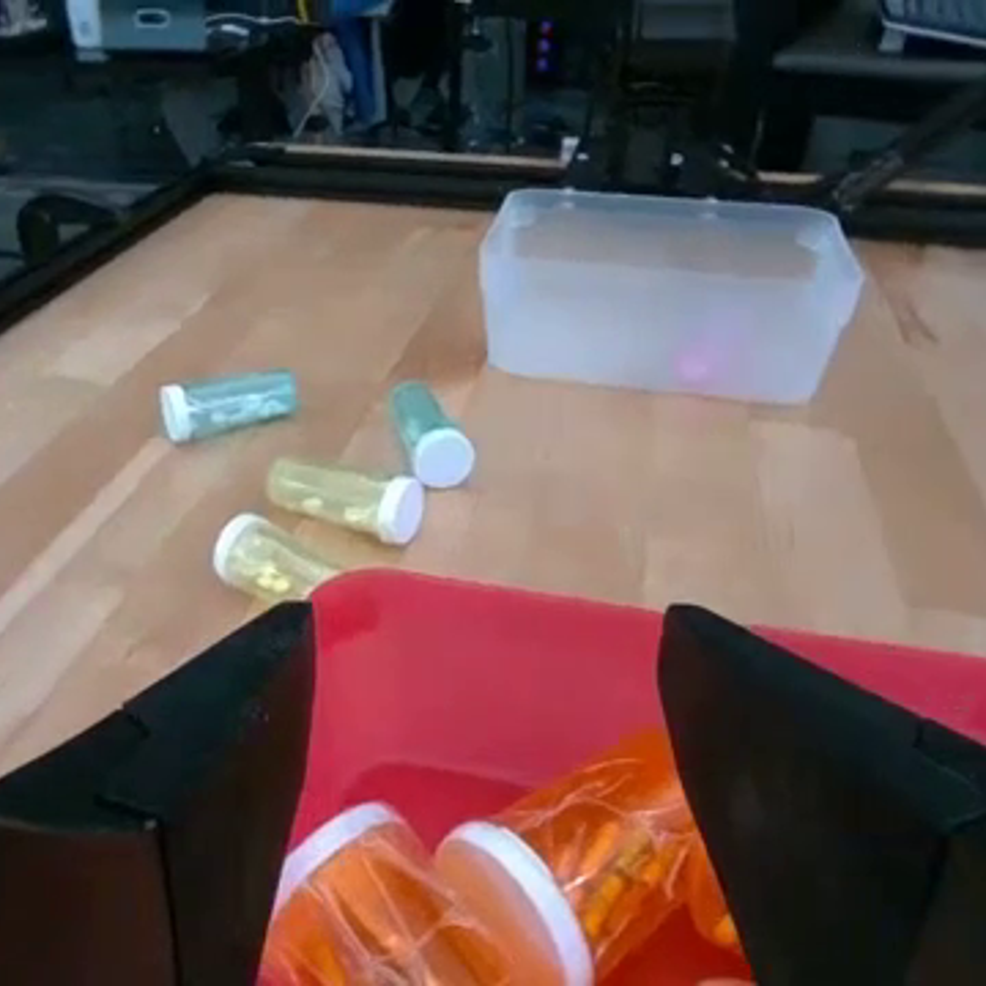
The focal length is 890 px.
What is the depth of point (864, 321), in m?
0.54
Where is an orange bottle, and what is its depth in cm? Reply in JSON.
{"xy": [373, 927], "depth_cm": 18.1}
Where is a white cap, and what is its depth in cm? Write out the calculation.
Pixel: (494, 872)
Edge pixels: (491, 929), (554, 881)
Size in the image = √((554 - 491)² + (929 - 881)²) = 79 px
Real size ≈ 1.6 cm
Distance = focal length · real size / size in the image = 890 · 1.6 / 79 = 18.0 cm
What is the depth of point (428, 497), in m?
0.38
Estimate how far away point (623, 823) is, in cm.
20.2
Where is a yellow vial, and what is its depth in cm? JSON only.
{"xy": [360, 502], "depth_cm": 35.2}
